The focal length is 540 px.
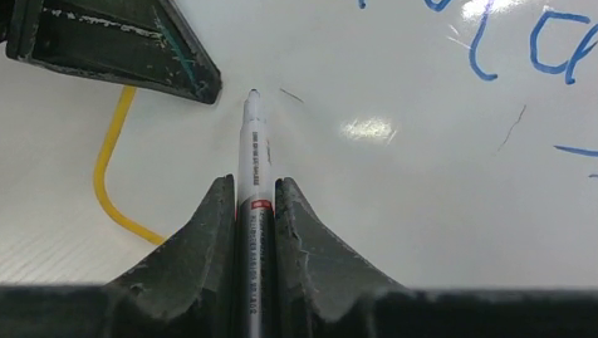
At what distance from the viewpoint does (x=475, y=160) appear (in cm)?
23.3

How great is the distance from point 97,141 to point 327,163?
153mm

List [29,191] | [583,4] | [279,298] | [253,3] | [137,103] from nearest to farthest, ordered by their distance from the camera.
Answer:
1. [279,298]
2. [583,4]
3. [253,3]
4. [137,103]
5. [29,191]

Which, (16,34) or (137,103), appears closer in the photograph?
(16,34)

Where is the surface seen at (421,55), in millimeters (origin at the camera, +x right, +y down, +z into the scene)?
(49, -46, 219)

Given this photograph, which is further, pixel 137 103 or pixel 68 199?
pixel 68 199

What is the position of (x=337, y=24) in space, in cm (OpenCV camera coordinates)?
(1.5, -5.9, 22.0)

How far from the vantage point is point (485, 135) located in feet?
0.75

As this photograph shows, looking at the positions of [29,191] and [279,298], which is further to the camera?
[29,191]

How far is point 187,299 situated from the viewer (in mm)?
70

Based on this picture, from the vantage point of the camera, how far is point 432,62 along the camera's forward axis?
21.9cm

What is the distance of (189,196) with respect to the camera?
0.901 feet

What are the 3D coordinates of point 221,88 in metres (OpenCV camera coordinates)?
(-0.035, -0.036, 0.241)

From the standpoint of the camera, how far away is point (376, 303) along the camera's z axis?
37mm

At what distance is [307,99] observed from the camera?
0.779ft

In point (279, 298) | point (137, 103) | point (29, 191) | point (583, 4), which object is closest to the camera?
point (279, 298)

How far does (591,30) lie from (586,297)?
0.20 meters

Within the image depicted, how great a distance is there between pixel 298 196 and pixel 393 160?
124 mm

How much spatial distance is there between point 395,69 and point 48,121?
0.21 m

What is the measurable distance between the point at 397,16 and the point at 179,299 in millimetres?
172

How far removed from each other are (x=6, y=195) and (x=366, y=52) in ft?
0.70

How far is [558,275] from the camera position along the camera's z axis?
0.25 m

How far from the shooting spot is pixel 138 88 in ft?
0.83
